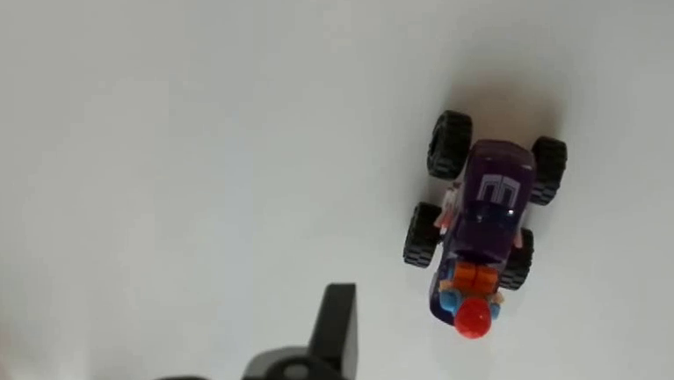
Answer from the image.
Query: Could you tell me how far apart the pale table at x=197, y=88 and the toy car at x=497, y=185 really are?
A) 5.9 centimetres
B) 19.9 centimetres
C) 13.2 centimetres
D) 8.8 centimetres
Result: C
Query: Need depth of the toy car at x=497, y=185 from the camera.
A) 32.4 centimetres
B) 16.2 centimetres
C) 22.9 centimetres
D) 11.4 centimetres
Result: C
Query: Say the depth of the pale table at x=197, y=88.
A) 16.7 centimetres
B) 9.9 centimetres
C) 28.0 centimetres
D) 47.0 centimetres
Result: C
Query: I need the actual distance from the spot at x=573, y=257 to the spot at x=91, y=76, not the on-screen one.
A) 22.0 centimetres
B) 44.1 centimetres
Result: A
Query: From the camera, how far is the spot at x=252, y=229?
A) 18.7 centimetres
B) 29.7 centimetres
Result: B
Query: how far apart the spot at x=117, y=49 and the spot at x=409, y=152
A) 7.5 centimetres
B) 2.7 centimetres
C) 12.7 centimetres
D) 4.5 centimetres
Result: C
